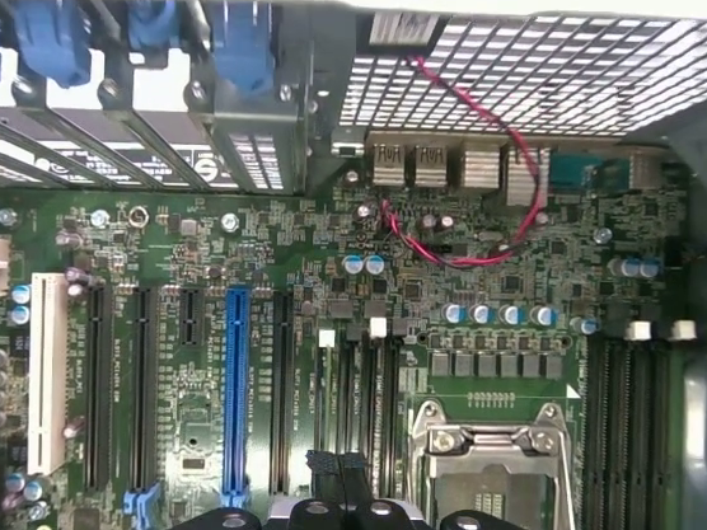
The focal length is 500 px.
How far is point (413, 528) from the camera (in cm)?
9.4
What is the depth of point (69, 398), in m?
0.226
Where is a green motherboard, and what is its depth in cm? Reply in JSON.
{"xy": [408, 395], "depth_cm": 23.0}
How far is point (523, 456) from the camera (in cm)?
22.4
